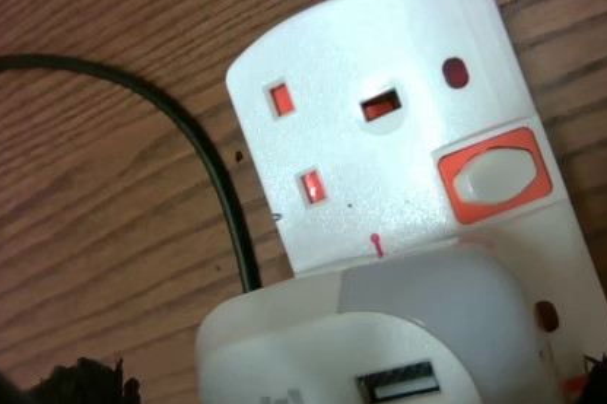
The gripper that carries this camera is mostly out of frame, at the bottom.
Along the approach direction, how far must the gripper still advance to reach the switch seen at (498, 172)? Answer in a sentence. For the fingertips to be even with the switch seen at (498, 172), the arm must advance 2.3 centimeters.
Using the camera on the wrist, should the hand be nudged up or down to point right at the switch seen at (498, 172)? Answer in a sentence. Pointing the TCP at the switch seen at (498, 172) means moving it in the image up.
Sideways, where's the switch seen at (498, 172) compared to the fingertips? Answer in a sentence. The left/right gap between the gripper fingers and the switch seen at (498, 172) measures 3.1 centimeters to the right.
